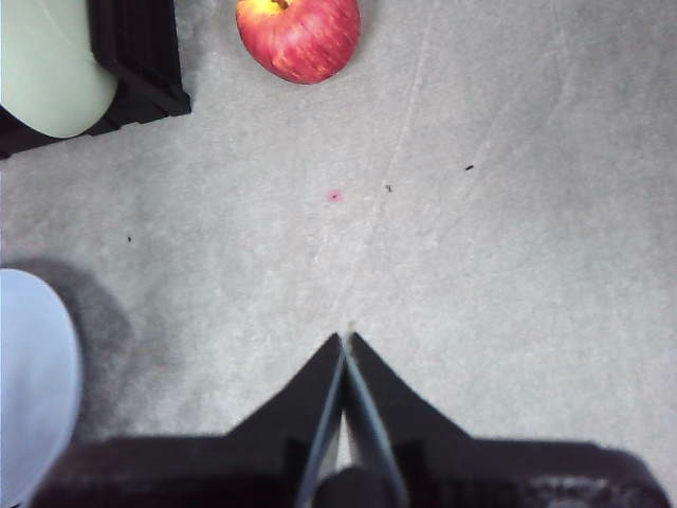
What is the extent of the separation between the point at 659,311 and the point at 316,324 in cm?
20.2

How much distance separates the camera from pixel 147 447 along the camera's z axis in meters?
0.056

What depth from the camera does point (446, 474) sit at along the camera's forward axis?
0.053m

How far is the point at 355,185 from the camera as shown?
31.7cm

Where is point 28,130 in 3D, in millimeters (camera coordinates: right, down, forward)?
(-231, -88, 347)

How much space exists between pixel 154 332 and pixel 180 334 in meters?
0.020

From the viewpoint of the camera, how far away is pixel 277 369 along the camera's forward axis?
12.57 inches

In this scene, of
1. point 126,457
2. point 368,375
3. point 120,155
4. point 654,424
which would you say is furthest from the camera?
point 120,155

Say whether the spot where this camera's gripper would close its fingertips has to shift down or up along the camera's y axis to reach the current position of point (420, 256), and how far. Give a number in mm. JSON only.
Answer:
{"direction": "up", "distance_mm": 23}

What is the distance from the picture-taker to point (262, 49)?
280 mm

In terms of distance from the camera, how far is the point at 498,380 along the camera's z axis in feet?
0.940

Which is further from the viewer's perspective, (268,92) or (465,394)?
(268,92)

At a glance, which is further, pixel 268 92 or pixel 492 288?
pixel 268 92

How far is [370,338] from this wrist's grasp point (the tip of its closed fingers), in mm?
176

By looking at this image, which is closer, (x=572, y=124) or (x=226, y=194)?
(x=572, y=124)

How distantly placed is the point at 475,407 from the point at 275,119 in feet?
0.759

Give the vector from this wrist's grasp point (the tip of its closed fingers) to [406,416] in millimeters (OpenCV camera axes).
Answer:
(11, 4, -48)

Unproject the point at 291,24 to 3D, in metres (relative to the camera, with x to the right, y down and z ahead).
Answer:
(-0.031, -0.129, 0.270)

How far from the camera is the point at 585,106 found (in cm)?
28.7

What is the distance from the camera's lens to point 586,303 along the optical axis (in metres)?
0.279

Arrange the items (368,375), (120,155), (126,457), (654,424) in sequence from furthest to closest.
(120,155), (654,424), (368,375), (126,457)

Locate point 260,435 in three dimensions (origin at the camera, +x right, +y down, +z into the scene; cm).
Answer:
(-1.4, 2.9, 7.6)

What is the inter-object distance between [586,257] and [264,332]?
0.207 meters

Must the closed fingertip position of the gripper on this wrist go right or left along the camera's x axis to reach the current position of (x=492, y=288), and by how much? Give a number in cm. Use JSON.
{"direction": "right", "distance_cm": 8.9}

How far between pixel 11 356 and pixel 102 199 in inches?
5.51

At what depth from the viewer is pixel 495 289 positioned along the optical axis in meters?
0.291

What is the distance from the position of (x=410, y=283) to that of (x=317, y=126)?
124mm
